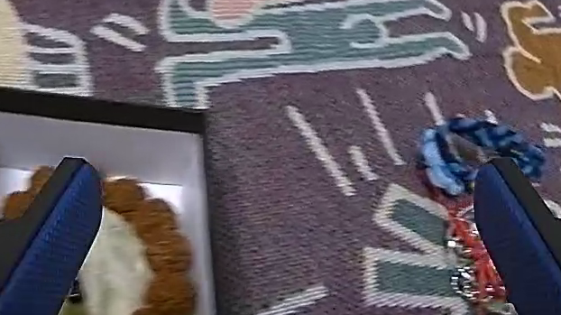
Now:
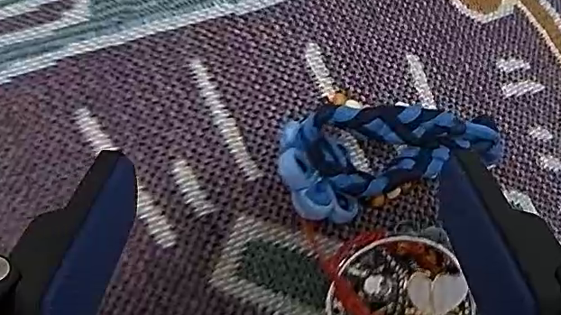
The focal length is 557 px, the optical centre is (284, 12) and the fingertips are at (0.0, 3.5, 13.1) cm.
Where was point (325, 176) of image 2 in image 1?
[447, 163]
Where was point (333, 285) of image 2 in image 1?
[452, 226]
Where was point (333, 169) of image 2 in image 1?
[452, 159]
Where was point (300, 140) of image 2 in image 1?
[436, 138]
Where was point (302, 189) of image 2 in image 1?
[436, 166]
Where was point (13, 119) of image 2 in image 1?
[243, 104]
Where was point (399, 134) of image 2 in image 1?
[492, 142]
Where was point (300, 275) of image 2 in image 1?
[428, 224]
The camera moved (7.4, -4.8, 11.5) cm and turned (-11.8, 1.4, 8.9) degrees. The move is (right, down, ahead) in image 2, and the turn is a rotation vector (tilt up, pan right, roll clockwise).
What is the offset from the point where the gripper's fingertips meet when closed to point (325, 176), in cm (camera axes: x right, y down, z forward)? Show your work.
In image 1: (447, 163)
Lens distortion: large, but it mostly cancels out here
With the camera's turn undone = (447, 163) rotated by (11.8, -1.4, -8.9) degrees = (440, 20)
Parallax in y = 20 - 176 = -156 px
Pixels from centre = 20 - 12 = 8 px
Depth = (focal length * move down - pixels from centre * move ahead) / parallax = (557 * (-4.8) - 8 * 11.5) / (-156) = (-2673.6 - 92) / (-156) = -2765.6 / (-156) = 17.7 cm
Right of the camera: about 1.3 cm
Down from the camera: about 5.4 cm
Offset = (right, down, depth) - fingertips = (1.3, 5.4, 17.7) - (0.0, 3.5, 13.1) = (1.3, 1.9, 4.6) cm
Between the fingers? no
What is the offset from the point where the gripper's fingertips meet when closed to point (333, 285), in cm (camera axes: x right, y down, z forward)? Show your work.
In image 1: (452, 226)
Lens distortion: large, but it mostly cancels out here
With the camera's turn undone = (452, 226) rotated by (11.8, -1.4, -8.9) degrees = (450, 76)
Parallax in y = 76 - 285 = -209 px
Pixels from centre = 76 - 12 = 64 px
Depth = (focal length * move down - pixels from centre * move ahead) / parallax = (557 * (-4.8) - 64 * 11.5) / (-209) = (-2673.6 - 736) / (-209) = -3409.6 / (-209) = 16.3 cm
Right of the camera: about 1.6 cm
Down from the camera: about 8.7 cm
Offset = (right, down, depth) - fingertips = (1.6, 8.7, 16.3) - (0.0, 3.5, 13.1) = (1.6, 5.2, 3.2) cm
Between the fingers? no
